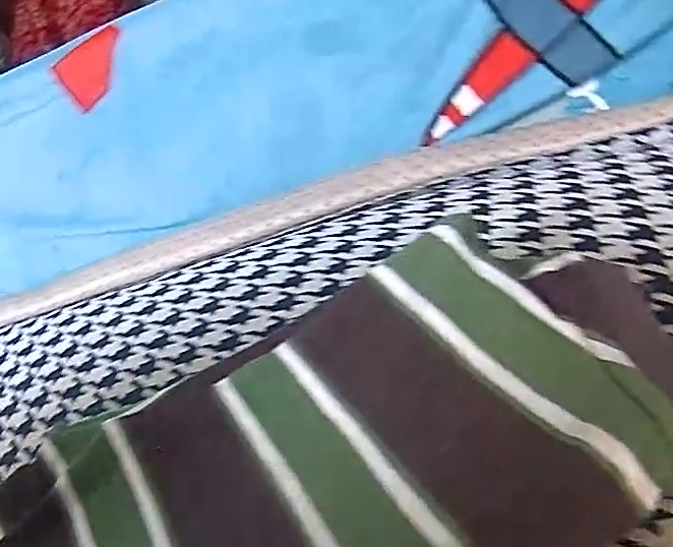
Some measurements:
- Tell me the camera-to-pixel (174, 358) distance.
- 0.381m
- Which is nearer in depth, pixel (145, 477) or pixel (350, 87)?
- Pixel (145, 477)
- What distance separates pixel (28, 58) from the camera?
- 1.956m
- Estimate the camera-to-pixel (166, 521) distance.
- 0.252m
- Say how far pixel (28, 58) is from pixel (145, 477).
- 1.986m
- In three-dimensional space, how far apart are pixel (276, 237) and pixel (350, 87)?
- 0.107m
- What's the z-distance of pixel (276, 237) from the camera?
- 0.484m
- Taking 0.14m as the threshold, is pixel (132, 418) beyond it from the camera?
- Yes
